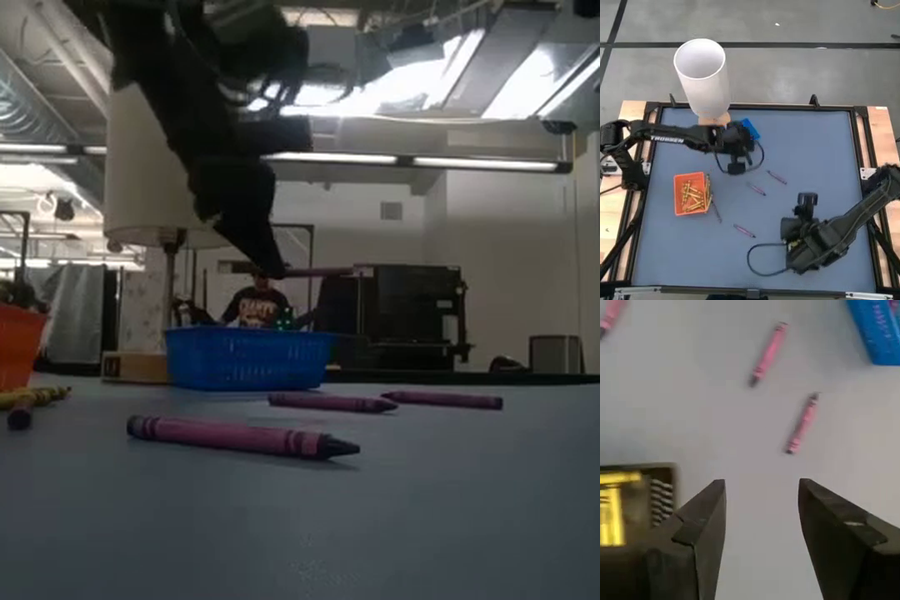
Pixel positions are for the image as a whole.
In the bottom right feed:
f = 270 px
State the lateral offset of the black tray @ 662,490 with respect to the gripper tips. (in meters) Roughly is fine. left 0.08
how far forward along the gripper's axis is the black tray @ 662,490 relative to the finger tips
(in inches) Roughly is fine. 5
